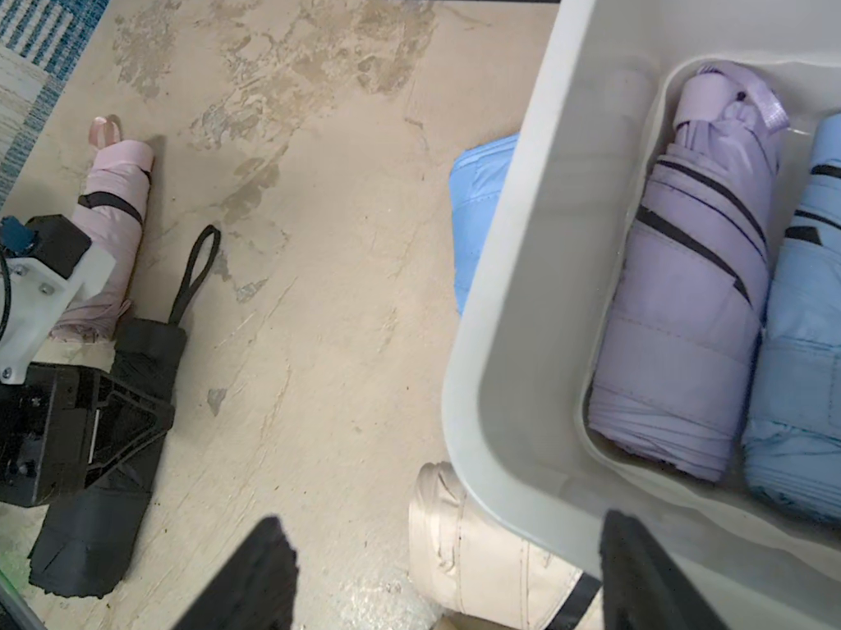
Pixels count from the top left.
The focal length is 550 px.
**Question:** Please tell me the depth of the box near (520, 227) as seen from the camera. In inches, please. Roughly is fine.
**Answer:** Close to 6 inches.

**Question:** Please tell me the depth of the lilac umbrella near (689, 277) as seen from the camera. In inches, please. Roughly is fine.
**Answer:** Close to 9 inches.

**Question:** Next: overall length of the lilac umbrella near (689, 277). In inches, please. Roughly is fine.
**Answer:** 6 inches or so.

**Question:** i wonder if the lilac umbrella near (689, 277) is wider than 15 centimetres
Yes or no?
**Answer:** no

